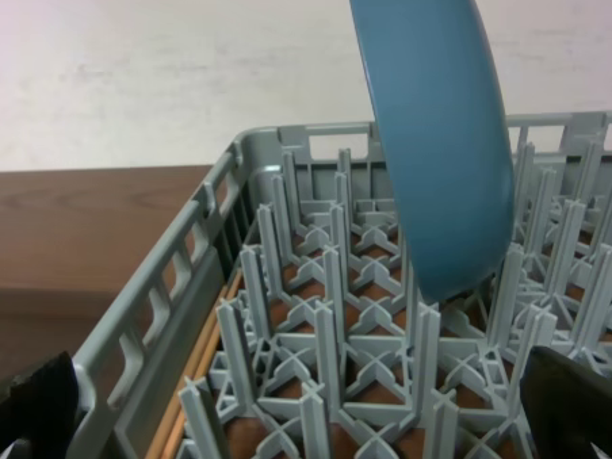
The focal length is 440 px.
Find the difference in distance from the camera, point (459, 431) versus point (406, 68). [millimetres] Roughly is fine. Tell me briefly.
Looks like 75 mm.

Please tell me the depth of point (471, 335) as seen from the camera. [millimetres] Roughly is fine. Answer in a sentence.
It's about 298 mm away.

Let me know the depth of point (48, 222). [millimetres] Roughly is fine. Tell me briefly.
Depth: 533 mm.

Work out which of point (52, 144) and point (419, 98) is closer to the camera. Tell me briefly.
Looks like point (419, 98).

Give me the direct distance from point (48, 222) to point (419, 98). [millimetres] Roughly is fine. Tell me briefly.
Looks like 516 mm.

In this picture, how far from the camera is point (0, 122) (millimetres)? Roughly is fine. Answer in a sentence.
It's about 667 mm away.

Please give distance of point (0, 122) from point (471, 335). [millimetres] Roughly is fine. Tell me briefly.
Roughly 732 mm.

